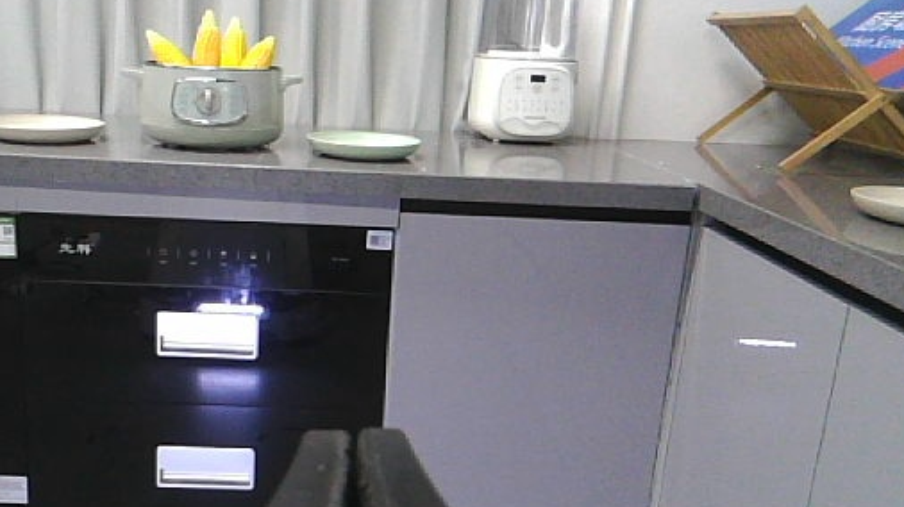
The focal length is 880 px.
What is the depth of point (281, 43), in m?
1.941
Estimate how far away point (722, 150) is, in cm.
183.8
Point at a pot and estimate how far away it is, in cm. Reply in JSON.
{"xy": [209, 109], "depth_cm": 142.6}
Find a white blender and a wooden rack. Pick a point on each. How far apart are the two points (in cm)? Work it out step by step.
White blender: at (526, 50), depth ~ 180.2 cm
Wooden rack: at (815, 88), depth ~ 165.9 cm
Gap across the image ~ 52.0 cm
Depth gap = 180.2 - 165.9 = 14.3 cm
Total distance = sqrt(gap across the image**2 + depth gap**2) = sqrt(52.0**2 + 14.3**2) = 53.9 cm
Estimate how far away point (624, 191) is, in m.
1.378
